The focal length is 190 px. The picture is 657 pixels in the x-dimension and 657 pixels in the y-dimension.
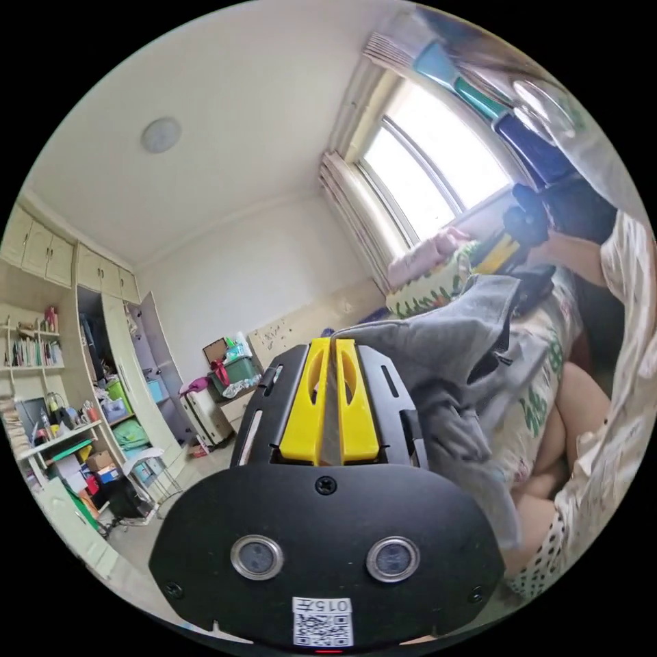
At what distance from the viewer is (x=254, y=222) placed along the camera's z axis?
11.707 feet

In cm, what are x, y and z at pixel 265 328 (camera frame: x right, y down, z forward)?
(-121.3, -13.4, 344.9)

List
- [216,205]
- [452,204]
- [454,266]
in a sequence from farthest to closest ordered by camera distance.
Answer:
[216,205]
[452,204]
[454,266]

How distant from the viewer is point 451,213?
2.186 m

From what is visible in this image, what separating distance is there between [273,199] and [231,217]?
1.020 m

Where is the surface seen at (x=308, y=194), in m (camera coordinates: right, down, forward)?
(-0.554, -3.402, 3.874)

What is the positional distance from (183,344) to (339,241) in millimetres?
3838

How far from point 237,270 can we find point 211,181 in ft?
5.964

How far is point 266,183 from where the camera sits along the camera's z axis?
3062 mm

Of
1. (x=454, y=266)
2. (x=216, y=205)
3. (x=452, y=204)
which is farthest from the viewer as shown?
(x=216, y=205)

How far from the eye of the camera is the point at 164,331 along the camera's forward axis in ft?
9.745

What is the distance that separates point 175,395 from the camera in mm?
2899

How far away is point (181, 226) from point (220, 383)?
3.212 metres

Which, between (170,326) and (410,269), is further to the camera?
(170,326)

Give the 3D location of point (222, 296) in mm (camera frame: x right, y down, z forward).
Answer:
(-2098, -759, 3336)

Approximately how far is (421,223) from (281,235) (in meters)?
2.752

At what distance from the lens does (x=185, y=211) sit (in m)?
2.517

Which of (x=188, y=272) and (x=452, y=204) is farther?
(x=188, y=272)

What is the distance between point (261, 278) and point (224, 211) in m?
1.769

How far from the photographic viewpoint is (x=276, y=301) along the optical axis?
11.707 feet

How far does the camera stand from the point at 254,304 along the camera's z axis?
3471 mm

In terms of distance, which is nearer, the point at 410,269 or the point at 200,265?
the point at 410,269

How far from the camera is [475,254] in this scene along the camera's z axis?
144.2cm
